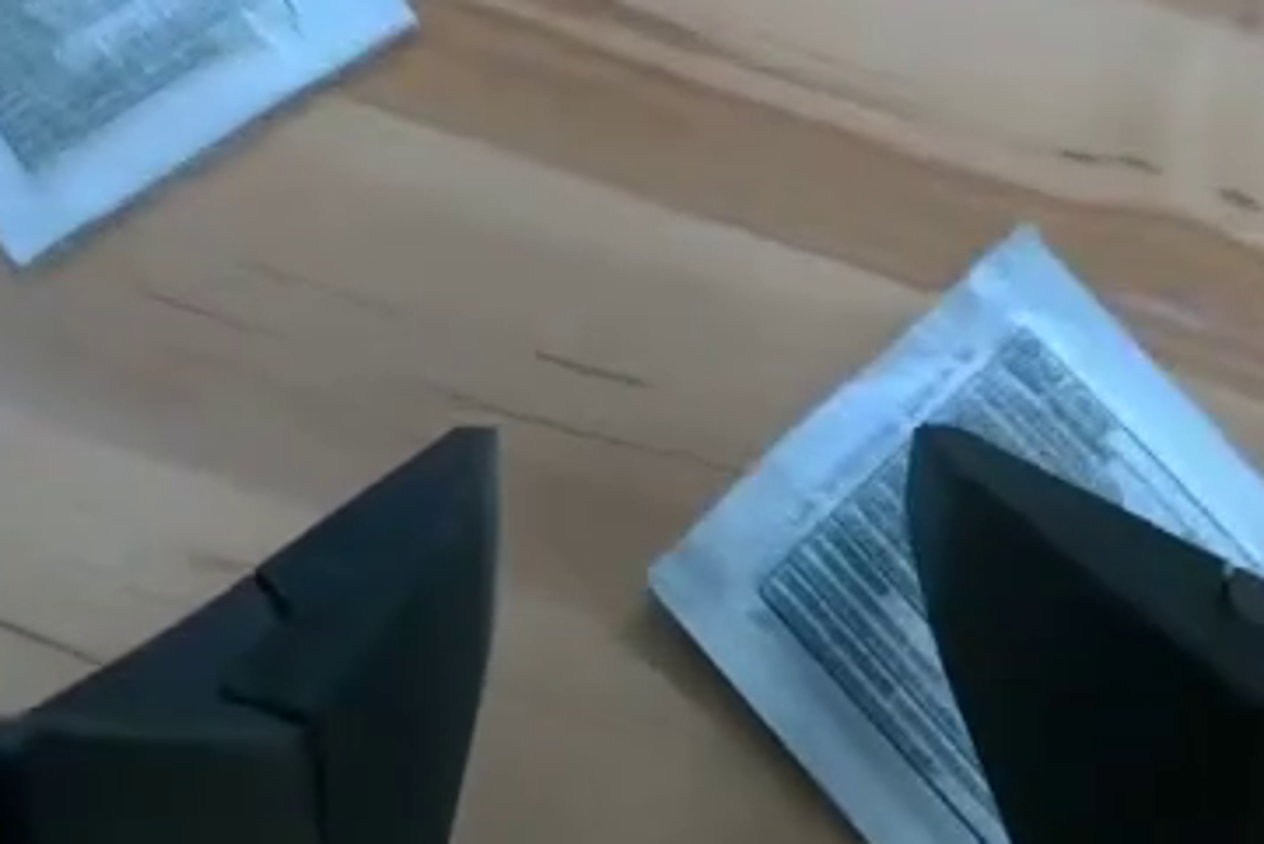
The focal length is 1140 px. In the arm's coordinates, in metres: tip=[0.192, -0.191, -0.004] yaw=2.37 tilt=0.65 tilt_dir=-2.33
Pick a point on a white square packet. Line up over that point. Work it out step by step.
White square packet: at (866, 607)
Spot straight below the gripper: (711, 475)
Offset right in the picture ≈ 0.015 m
Offset up in the picture ≈ -0.013 m
Picture right, in the arm's axes = (cos(yaw), sin(yaw)) = (cos(2.37), sin(2.37)) = (-0.717, 0.697)
Picture up, in the arm's axes = (-sin(yaw), cos(yaw)) = (-0.697, -0.717)
Move = offset right * picture right + offset up * picture up = 0.015 * (-0.717, 0.697) + (-0.013) * (-0.697, -0.717) = (-0.002, 0.020) m
Goal = tip + move = (0.192, -0.191) + (-0.002, 0.020) = (0.190, -0.171) m
Length of the move = sqrt((-0.002)^2 + 0.020^2) = 0.02010 m
Lined up to begin with (within 0.02 m)? 0.02010 >= 0.02, so no
